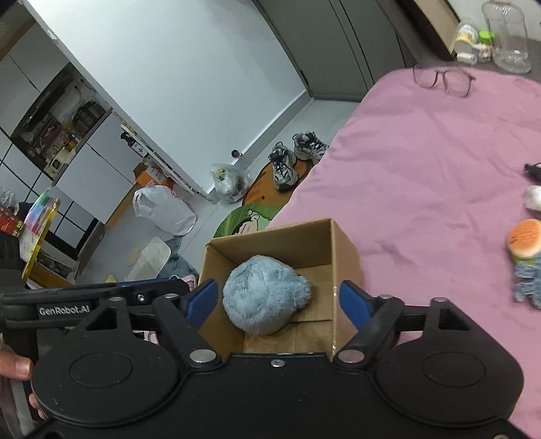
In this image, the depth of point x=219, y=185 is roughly 47.1 inches.
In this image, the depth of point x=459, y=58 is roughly 16.5 inches.
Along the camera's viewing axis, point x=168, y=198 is 46.7 inches out.
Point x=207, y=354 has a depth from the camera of 2.1 inches.
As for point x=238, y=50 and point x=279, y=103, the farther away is point x=279, y=103.
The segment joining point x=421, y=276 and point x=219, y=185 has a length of 42.6 inches.
